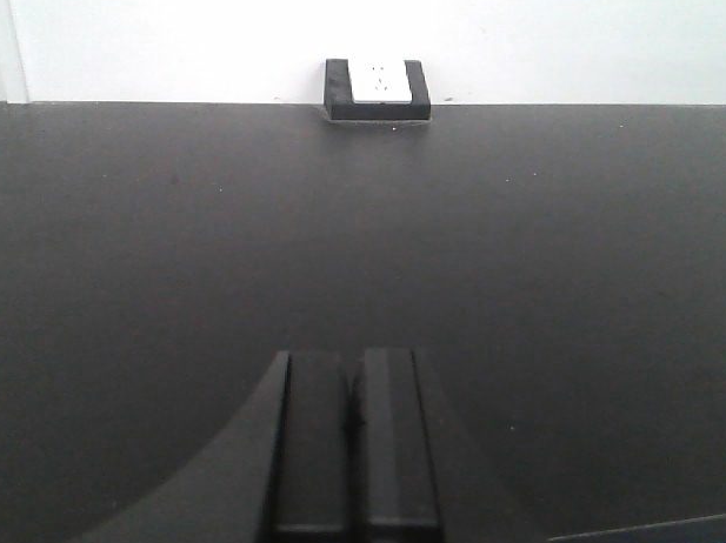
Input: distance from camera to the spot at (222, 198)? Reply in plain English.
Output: The distance between the lens and the spot at (222, 198) is 56.9 cm.
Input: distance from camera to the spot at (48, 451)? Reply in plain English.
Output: The distance between the lens and the spot at (48, 451) is 29.5 cm.
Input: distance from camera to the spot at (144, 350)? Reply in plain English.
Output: The distance between the lens and the spot at (144, 350) is 36.5 cm.
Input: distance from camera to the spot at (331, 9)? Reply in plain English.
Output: The distance between the lens and the spot at (331, 9) is 81.5 cm.
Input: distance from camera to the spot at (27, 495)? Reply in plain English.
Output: The distance between the lens and the spot at (27, 495) is 27.3 cm.
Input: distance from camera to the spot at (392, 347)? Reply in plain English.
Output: The distance between the lens and the spot at (392, 347) is 38.5 cm.
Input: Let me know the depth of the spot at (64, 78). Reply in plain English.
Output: From where the picture was taken, the spot at (64, 78) is about 79.5 cm away.
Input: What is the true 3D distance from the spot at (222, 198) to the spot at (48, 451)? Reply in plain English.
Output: The spot at (222, 198) and the spot at (48, 451) sit about 32.0 cm from each other.
